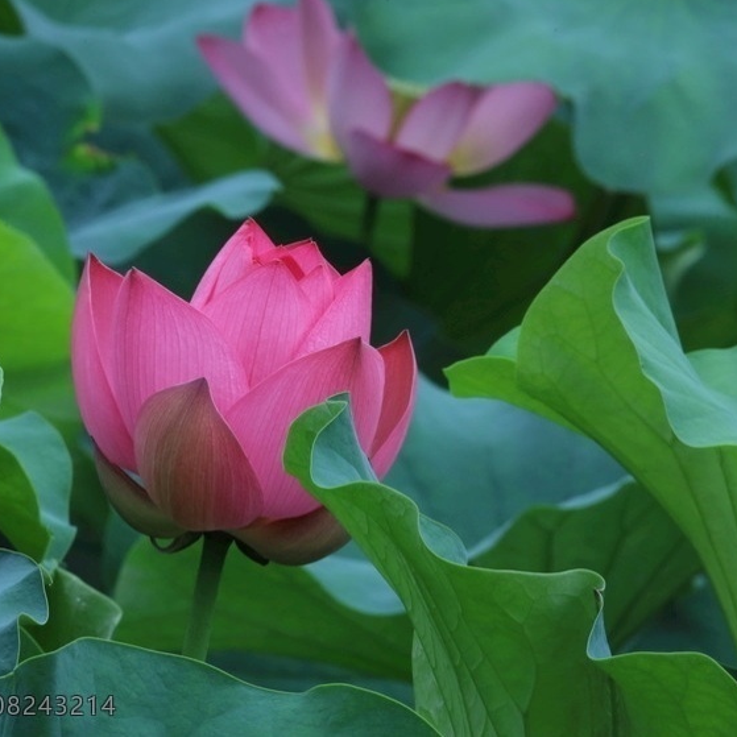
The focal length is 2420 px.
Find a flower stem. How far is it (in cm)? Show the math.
Pixel: (206, 593)
Opposite edges: (194, 657), (218, 530)
Span in the image = √((218 − 194)² + (657 − 530)²) = 129 px
Actual span ≈ 5.1 cm
Depth = focal length × actual span ÷ span in the image = 2420 × 5.1 ÷ 129 = 95.7 cm
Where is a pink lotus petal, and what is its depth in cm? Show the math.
Pixel: (98, 360)
Opposite edges: (90, 259), (114, 460)
Span in the image = √((114 − 90)² + (460 − 259)²) = 202 px
Actual span ≈ 8.2 cm
Depth = focal length × actual span ÷ span in the image = 2420 × 8.2 ÷ 202 = 98.2 cm
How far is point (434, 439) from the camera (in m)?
1.420
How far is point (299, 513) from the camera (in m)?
0.949
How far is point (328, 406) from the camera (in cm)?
89.0
